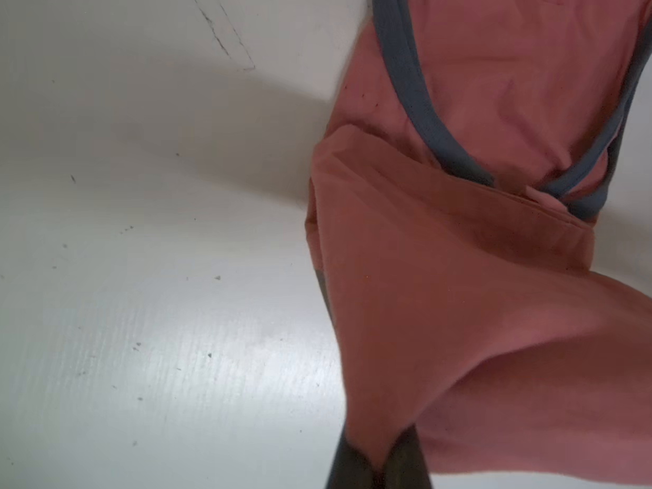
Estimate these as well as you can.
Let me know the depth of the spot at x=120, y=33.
about 0.207 m
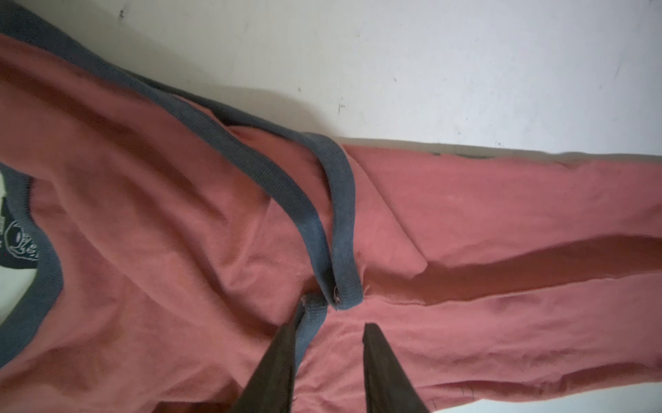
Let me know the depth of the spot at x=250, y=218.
about 0.158 m
